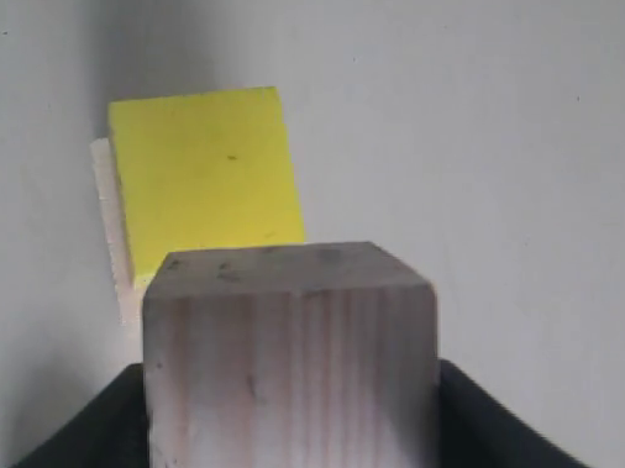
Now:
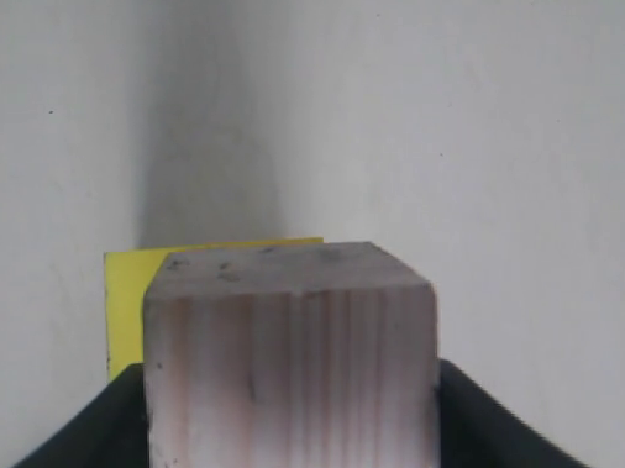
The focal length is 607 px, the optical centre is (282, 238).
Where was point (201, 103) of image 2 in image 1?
[139, 31]
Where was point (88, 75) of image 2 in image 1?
[31, 9]
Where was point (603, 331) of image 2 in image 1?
[487, 207]
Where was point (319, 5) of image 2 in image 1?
out of view
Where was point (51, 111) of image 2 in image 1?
[0, 43]
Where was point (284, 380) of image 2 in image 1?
moved
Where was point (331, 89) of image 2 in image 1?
[253, 16]
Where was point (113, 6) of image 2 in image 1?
out of view
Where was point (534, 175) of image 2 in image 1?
[426, 85]
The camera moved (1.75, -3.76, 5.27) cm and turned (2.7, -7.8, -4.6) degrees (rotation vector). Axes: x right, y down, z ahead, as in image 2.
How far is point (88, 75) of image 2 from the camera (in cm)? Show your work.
Same point in image 1: (31, 9)
Lens distortion: small
Corrected for the turn = (31, 9) rotated by (-2.7, 7.8, 4.6) degrees = (143, 35)
Disparity in x = 143 − 88 = 55 px
Pixels from centre = 143 − 282 = -139 px
Depth = (focal length × move right − pixels from centre × move ahead) ÷ disparity = (607 × 1.75 − (-139) × 5.27) ÷ 55 = (1062.25 − (-732.53)) ÷ 55 = 1794.78 ÷ 55 = 32.6 cm
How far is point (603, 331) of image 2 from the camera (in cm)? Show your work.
Same point in image 1: (487, 207)
Lens distortion: small
Corrected for the turn = (487, 207) rotated by (-2.7, 7.8, 4.6) degrees = (585, 256)
Disparity in y = 256 − 331 = -75 px
Pixels from centre = 256 − 238 = 18 px
Depth = (focal length × move down − pixels from centre × move ahead) ÷ disparity = (607 × (-3.76) − 18 × 5.27) ÷ (-75) = (-2282.32 − 94.86) ÷ (-75) = -2377.18 ÷ (-75) = 31.7 cm
